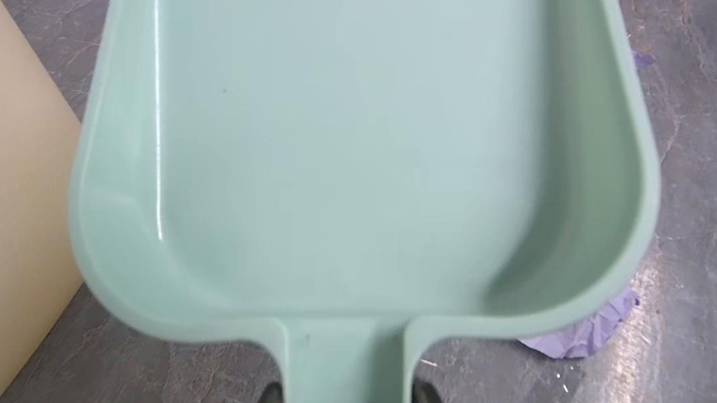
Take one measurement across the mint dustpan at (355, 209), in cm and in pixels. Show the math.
True size ≈ 13.1 cm
Endpoints: (69, 219), (659, 199)
Size in pixels = √((659 - 69)² + (219 - 199)²) = 590 px
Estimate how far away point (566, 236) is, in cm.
11.8
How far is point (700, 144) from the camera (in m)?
0.334
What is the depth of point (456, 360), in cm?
25.4
